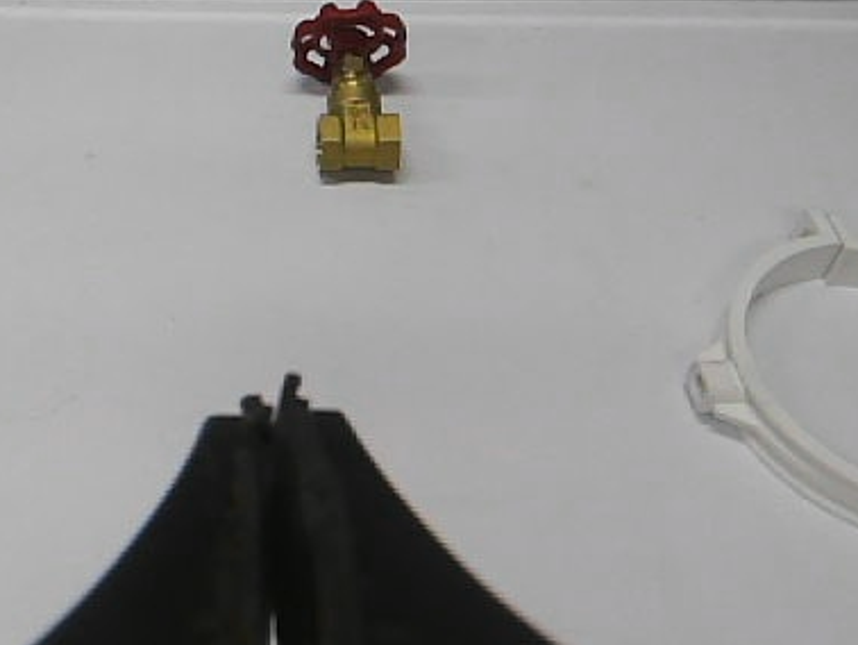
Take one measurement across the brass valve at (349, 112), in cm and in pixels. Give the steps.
Actual size ~ 7.3 cm
Opposite edges: (349, 10), (349, 171)
Apparent size = 171 - 10 = 161 px
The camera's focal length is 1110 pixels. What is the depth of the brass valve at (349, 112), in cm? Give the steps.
Depth = focal length * actual size / apparent size = 1110 * 7.3 / 161 = 50.3 cm
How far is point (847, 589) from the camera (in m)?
0.352
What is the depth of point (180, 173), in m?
0.476
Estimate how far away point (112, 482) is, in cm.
37.2
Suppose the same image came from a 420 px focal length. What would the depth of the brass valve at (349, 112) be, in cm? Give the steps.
Depth = focal length * actual size / apparent size = 420 * 7.3 / 161 = 19.0 cm
